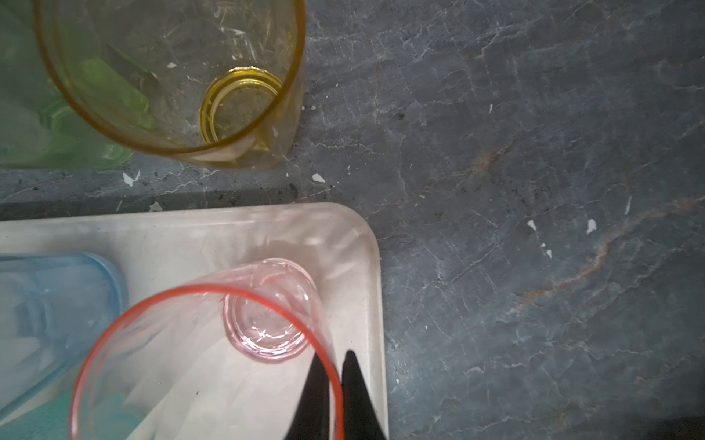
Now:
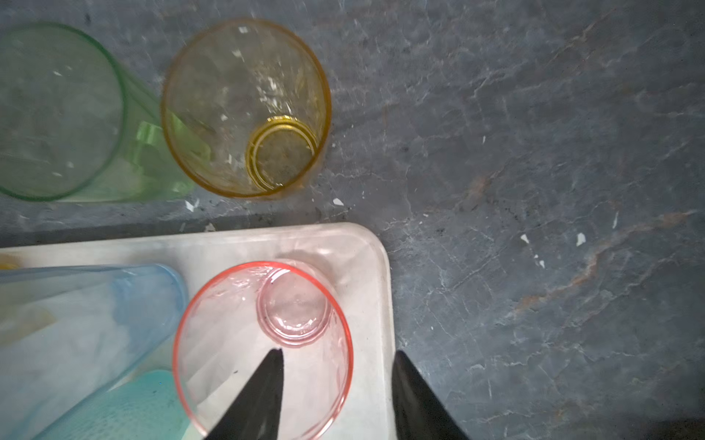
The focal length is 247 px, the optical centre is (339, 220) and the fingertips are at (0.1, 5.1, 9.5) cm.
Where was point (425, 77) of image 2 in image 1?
[425, 29]
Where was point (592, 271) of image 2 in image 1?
[601, 262]
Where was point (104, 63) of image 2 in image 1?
out of view
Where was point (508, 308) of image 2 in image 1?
[511, 304]
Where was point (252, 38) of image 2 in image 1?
out of view
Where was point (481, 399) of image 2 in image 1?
[479, 405]
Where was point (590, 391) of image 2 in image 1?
[593, 392]
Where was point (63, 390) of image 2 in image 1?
out of view
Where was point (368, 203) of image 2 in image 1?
[354, 180]
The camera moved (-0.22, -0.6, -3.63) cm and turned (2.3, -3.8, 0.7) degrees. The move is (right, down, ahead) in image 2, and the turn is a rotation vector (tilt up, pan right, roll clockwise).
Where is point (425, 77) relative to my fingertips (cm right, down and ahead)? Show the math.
In image 1: (425, 29)
Lens distortion: small
With the camera's turn undone = (425, 29) rotated by (-2.3, 3.8, -0.7) degrees = (439, 39)
Parallax in y = 39 - 77 = -38 px
Pixels from centre = 39 - 220 = -181 px
Depth = (focal length * move down - pixels from centre * move ahead) / parallax = (247 * (-0.6) - (-181) * (-3.63)) / (-38) = (-148.2 - 657.03) / (-38) = -805.23 / (-38) = 21.2 cm
Right of the camera: about 7.3 cm
Down from the camera: about -11.5 cm
From the fingertips = (right, down, depth) - fingertips = (7.3, -11.5, 21.2) - (0.1, 5.1, 9.5) = (7.2, -16.6, 11.7) cm
Would closing now pinch that exact spot? no
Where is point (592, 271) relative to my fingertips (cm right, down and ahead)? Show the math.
In image 1: (601, 262)
Lens distortion: small
With the camera's turn undone = (601, 262) rotated by (-2.3, 3.8, -0.7) degrees = (641, 272)
Parallax in x = 641 - 592 = 49 px
Pixels from centre = 641 - 339 = 302 px
Depth = (focal length * move right - pixels from centre * move ahead) / parallax = (247 * (-0.22) - 302 * (-3.63)) / 49 = (-54.34 - (-1096.26)) / 49 = 1041.92 / 49 = 21.3 cm
Right of the camera: about 21.8 cm
Down from the camera: about 4.1 cm
From the fingertips = (right, down, depth) - fingertips = (21.8, 4.1, 21.3) - (0.1, 5.1, 9.5) = (21.7, -1.0, 11.8) cm
Would closing now pinch that exact spot? no
